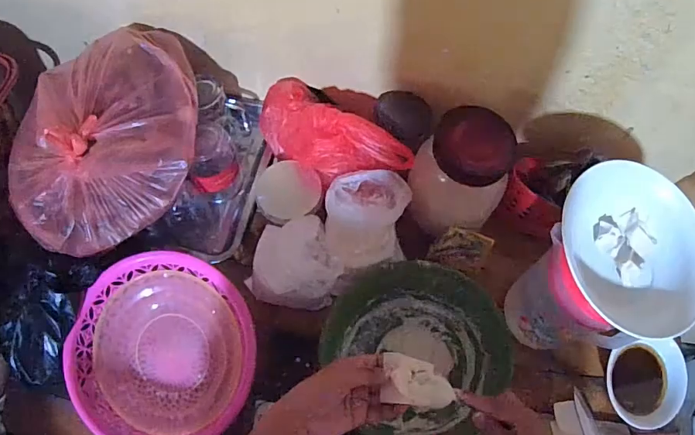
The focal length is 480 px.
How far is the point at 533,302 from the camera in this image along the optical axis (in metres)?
0.585

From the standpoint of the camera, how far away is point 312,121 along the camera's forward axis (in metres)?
0.593

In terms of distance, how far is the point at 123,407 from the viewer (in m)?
0.557

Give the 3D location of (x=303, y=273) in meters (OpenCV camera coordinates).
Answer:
(-0.054, 0.066, 0.569)

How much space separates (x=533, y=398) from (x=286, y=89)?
556mm

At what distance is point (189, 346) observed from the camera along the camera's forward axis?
0.614 metres

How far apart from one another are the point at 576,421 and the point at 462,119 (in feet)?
1.474

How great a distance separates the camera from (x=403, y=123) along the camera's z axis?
0.682 metres

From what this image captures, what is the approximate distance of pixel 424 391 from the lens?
1.351 feet

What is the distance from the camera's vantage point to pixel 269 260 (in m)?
0.594

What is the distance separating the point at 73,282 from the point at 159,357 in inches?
6.26

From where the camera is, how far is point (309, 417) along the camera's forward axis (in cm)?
39.7

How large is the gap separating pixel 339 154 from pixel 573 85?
327 millimetres

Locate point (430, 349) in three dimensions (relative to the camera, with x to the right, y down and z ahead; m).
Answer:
(0.115, 0.186, 0.646)

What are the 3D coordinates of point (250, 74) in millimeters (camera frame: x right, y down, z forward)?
(-154, -226, 719)

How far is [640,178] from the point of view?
45.6cm
